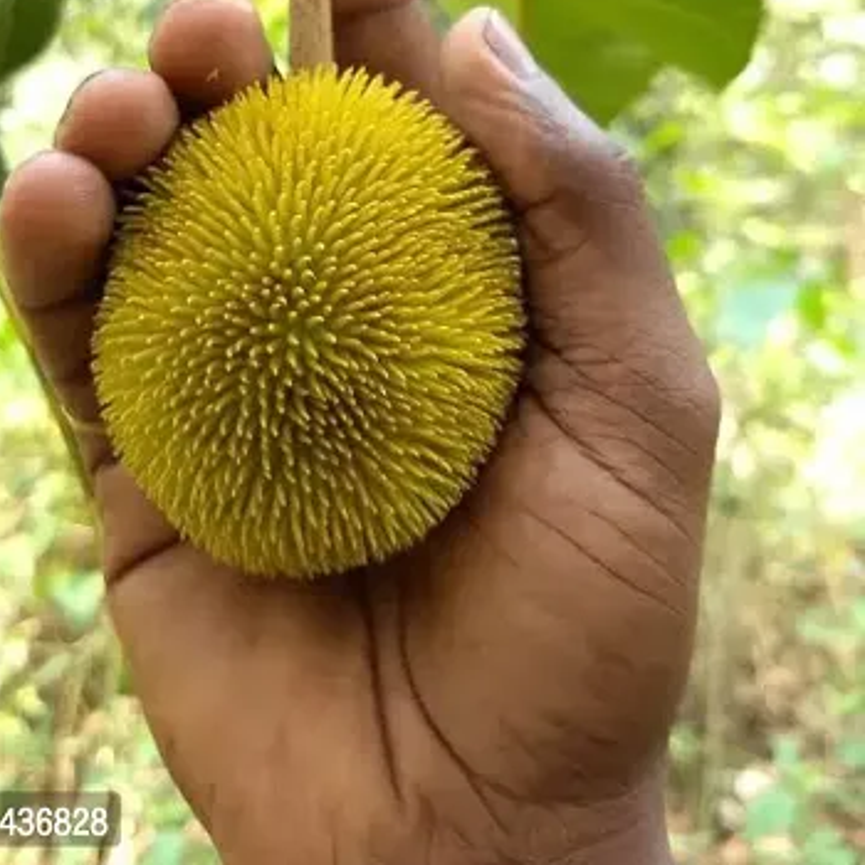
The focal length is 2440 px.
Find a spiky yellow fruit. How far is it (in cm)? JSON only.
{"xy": [312, 324], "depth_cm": 35.9}
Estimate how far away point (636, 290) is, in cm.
40.9
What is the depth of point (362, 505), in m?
0.363
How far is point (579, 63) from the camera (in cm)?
50.2
